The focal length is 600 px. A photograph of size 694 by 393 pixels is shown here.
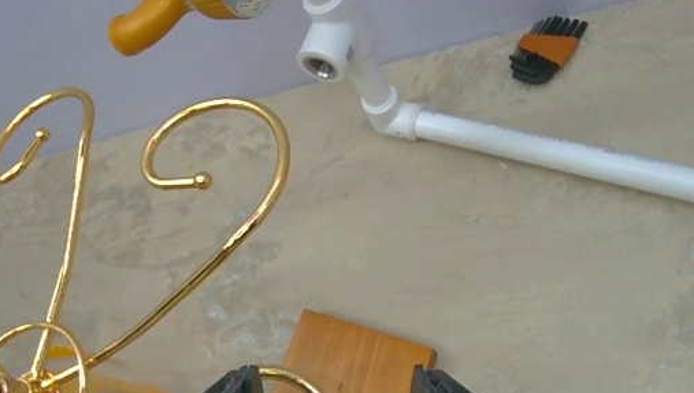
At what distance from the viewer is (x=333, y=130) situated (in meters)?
0.61

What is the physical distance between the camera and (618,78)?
53.1cm

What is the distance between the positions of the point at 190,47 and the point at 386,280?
30.2 centimetres

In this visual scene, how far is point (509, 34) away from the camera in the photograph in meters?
0.59

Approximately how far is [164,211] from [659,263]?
0.47 metres

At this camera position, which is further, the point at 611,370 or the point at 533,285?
the point at 533,285

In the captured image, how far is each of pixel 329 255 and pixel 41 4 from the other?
34.7 cm

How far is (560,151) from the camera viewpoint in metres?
0.49

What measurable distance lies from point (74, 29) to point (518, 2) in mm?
418

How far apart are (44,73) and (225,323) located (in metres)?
0.33

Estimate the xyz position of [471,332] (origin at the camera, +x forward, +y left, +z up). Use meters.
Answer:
(0.473, -0.101, -0.110)

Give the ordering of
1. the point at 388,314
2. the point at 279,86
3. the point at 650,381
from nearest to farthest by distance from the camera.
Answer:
the point at 650,381 → the point at 388,314 → the point at 279,86

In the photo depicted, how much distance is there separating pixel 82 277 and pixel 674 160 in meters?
0.58

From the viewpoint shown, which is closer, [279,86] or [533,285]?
[533,285]

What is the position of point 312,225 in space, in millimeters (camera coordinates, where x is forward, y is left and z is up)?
(570, 33, -28)

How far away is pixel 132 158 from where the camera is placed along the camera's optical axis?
2.271 ft

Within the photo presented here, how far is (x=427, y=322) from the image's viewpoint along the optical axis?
48.9cm

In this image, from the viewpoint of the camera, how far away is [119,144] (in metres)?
0.71

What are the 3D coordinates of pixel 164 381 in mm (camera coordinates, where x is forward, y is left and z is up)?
(548, 173, -175)

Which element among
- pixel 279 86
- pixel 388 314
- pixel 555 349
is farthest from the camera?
pixel 279 86

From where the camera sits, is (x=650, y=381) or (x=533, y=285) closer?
(x=650, y=381)

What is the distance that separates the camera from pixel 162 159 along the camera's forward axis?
675 mm

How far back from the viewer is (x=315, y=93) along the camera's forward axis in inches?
25.14
